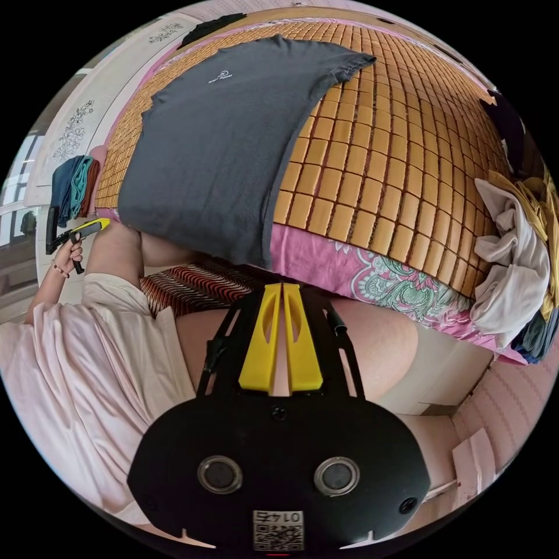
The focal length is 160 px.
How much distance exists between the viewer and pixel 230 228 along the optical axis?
8.42 inches

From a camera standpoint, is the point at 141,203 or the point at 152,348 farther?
the point at 141,203

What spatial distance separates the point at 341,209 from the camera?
0.166 meters

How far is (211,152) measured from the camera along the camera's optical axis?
0.196 m

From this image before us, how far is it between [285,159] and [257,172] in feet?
0.132

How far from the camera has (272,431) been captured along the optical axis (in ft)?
0.127

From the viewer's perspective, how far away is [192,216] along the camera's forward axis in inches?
9.03

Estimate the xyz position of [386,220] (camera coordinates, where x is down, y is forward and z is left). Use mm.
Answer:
(-74, 153, -124)

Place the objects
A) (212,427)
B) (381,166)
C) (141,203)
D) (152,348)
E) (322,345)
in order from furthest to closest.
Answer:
(141,203) > (152,348) > (381,166) > (322,345) > (212,427)

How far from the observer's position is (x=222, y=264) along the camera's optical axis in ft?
1.704

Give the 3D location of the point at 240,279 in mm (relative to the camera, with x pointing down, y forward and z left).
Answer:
(-19, 443, 101)

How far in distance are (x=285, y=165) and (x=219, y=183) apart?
0.100 meters

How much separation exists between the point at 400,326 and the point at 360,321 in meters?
0.064

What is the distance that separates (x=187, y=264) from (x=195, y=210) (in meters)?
0.298

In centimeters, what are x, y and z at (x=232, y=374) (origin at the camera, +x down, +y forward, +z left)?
(3.7, 6.0, 1.9)

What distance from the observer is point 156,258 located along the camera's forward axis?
526mm

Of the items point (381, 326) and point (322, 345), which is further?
point (381, 326)

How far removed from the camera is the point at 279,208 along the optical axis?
0.186m

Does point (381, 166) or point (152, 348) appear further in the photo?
point (152, 348)

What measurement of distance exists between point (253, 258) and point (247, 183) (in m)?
0.106

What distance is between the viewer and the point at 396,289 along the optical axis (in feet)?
0.573

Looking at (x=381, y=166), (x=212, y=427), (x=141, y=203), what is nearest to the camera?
(x=212, y=427)

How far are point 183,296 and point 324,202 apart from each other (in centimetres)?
32.2
